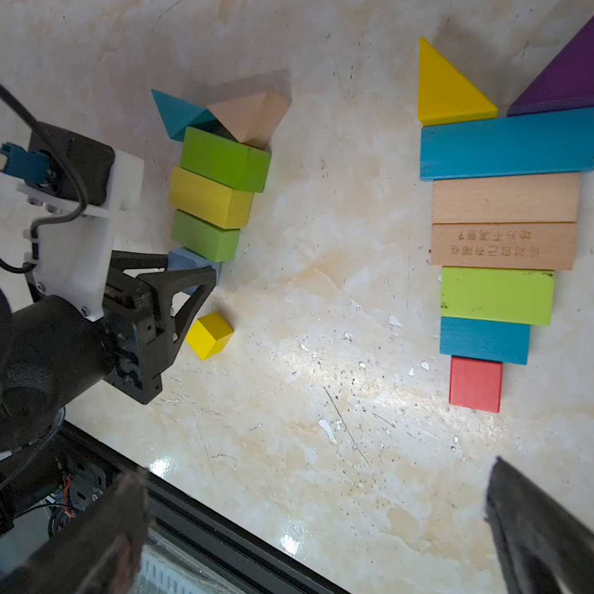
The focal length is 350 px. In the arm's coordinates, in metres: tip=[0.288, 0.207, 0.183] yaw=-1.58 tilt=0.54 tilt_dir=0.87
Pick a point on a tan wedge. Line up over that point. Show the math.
Tan wedge: pixel (250, 116)
Where the gripper would land: (422, 337)
Error right in the picture ≈ -0.119 m
Error up in the picture ≈ 0.143 m
Picture right, in the arm's axes = (cos(yaw), sin(yaw)) = (cos(-1.58), sin(-1.58)) = (-0.009, -1.000)
Picture up, in the arm's axes = (-sin(yaw), cos(yaw)) = (1.000, -0.009)
Move = error right × picture right + error up × picture up = -0.119 × (-0.009, -1.000) + 0.143 × (1.000, -0.009) = (0.144, 0.118) m
Target = tip + move = (0.288, 0.207) + (0.144, 0.118) = (0.432, 0.325) m
Distance to move = √(0.144² + 0.118²) = 0.186 m
Lined up already (within 0.02 m)? 0.186 ≥ 0.02, so no
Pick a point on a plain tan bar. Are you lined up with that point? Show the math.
Plain tan bar: pixel (505, 198)
Where the gripper would land: (422, 337)
Error right in the picture ≈ 0.045 m
Error up in the picture ≈ 0.085 m
Picture right, in the arm's axes = (cos(yaw), sin(yaw)) = (cos(-1.58), sin(-1.58)) = (-0.009, -1.000)
Picture up, in the arm's axes = (-sin(yaw), cos(yaw)) = (1.000, -0.009)
Move = error right × picture right + error up × picture up = 0.045 × (-0.009, -1.000) + 0.085 × (1.000, -0.009) = (0.085, -0.046) m
Target = tip + move = (0.288, 0.207) + (0.085, -0.046) = (0.373, 0.161) m
Distance to move = √(0.085² + (-0.046)²) = 0.097 m
Lined up (within 0.02 m)? 0.097 ≥ 0.02, so no
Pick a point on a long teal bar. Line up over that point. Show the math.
Long teal bar: pixel (510, 142)
Where the gripper would land: (422, 337)
Error right in the picture ≈ 0.046 m
Error up in the picture ≈ 0.114 m
Picture right, in the arm's axes = (cos(yaw), sin(yaw)) = (cos(-1.58), sin(-1.58)) = (-0.009, -1.000)
Picture up, in the arm's axes = (-sin(yaw), cos(yaw)) = (1.000, -0.009)
Move = error right × picture right + error up × picture up = 0.046 × (-0.009, -1.000) + 0.114 × (1.000, -0.009) = (0.114, -0.047) m
Target = tip + move = (0.288, 0.207) + (0.114, -0.047) = (0.402, 0.160) m
Distance to move = √(0.114² + (-0.047)²) = 0.123 m
Lined up already (within 0.02 m)? 0.123 ≥ 0.02, so no
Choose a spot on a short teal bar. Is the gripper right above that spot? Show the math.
Short teal bar: pixel (484, 339)
Where the gripper would land: (422, 337)
Error right in the picture ≈ 0.040 m
Error up in the picture ≈ 0.006 m
Picture right, in the arm's axes = (cos(yaw), sin(yaw)) = (cos(-1.58), sin(-1.58)) = (-0.009, -1.000)
Picture up, in the arm's axes = (-sin(yaw), cos(yaw)) = (1.000, -0.009)
Move = error right × picture right + error up × picture up = 0.040 × (-0.009, -1.000) + 0.006 × (1.000, -0.009) = (0.006, -0.040) m
Target = tip + move = (0.288, 0.207) + (0.006, -0.040) = (0.294, 0.167) m
Distance to move = √(0.006² + (-0.040)²) = 0.040 m
Lined up (within 0.02 m)? 0.040 ≥ 0.02, so no
